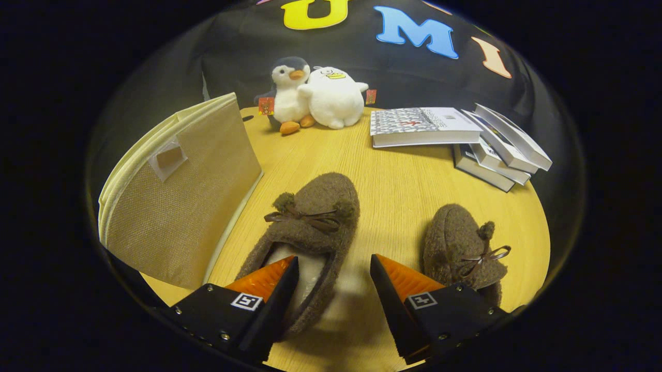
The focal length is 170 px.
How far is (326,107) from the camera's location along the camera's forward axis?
0.34 metres

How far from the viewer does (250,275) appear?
9.8 cm

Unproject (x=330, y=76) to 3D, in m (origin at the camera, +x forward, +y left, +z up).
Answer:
(0.314, 0.011, 0.317)

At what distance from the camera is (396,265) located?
11.8 centimetres

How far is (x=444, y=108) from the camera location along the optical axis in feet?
1.12

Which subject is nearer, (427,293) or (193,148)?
(427,293)

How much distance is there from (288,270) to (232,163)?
0.607ft

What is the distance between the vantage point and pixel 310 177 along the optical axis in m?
0.29

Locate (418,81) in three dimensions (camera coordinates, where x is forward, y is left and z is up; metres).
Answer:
(0.475, -0.331, 0.512)

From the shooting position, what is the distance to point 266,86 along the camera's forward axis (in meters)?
0.58

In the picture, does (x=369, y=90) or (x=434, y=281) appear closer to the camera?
(x=434, y=281)

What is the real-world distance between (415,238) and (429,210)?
5.8cm

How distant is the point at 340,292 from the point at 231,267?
0.15 meters

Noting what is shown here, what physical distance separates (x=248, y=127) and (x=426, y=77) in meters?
0.70

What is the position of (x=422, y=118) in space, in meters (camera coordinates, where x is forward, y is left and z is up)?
(0.314, -0.198, 0.194)

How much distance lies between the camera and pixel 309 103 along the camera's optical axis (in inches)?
13.37

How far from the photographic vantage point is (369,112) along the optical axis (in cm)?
45.4

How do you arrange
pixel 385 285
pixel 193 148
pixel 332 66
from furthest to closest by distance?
pixel 332 66 > pixel 193 148 > pixel 385 285

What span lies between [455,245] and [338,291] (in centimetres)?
13.6

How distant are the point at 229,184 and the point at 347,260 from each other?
0.643 ft

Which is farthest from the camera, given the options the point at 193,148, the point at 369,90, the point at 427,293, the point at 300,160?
the point at 369,90

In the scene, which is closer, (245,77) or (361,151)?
(361,151)

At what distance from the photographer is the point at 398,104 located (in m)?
0.58
